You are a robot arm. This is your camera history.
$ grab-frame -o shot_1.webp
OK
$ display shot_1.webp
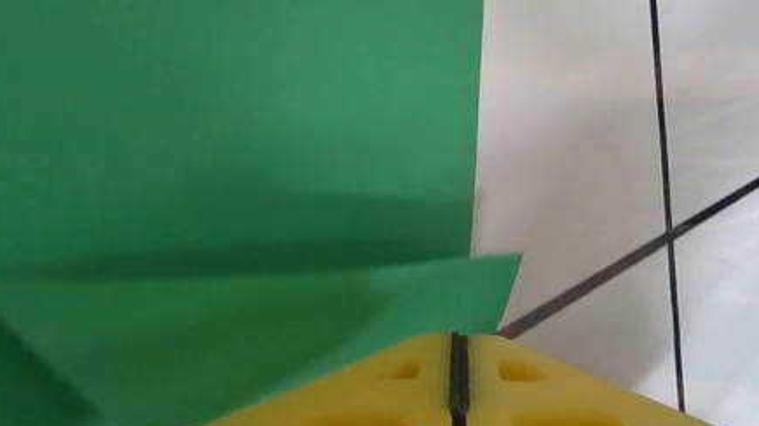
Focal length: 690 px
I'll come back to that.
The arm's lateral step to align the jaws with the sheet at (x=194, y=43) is 39 mm left.
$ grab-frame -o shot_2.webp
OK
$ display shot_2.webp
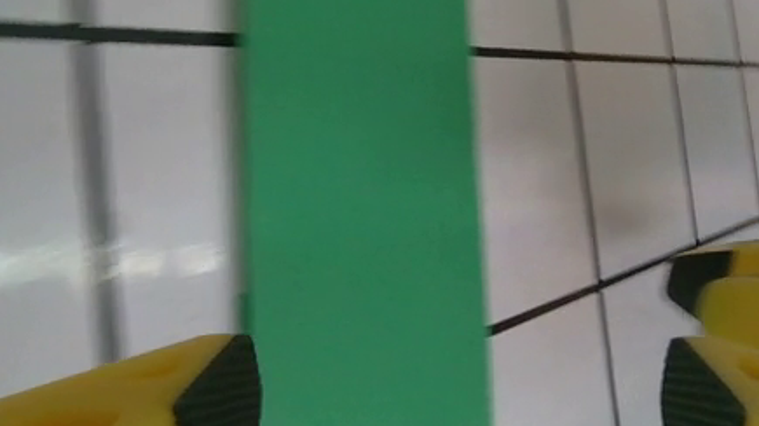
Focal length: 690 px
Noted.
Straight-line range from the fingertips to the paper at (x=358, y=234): 116 mm.
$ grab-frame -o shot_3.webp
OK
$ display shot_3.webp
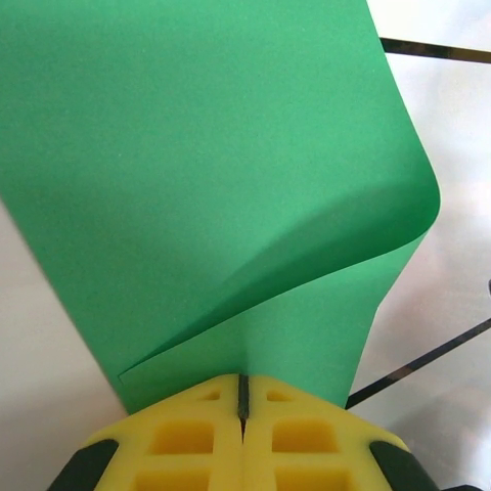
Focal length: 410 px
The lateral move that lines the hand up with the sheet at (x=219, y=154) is 5 mm left.
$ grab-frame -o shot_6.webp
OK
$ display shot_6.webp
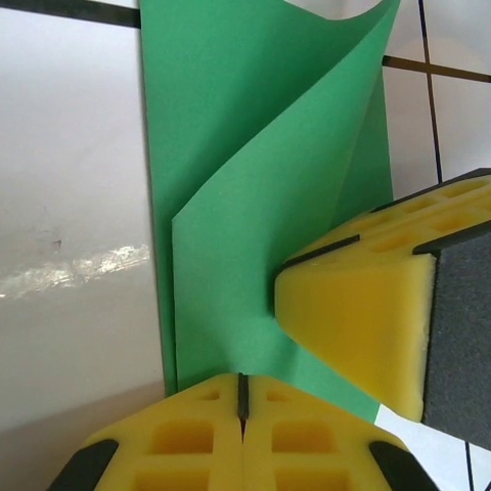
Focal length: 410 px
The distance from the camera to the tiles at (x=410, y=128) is 154 mm.
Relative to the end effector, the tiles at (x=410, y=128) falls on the right.
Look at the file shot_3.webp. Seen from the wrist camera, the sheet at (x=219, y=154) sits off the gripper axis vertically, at 51 mm up.
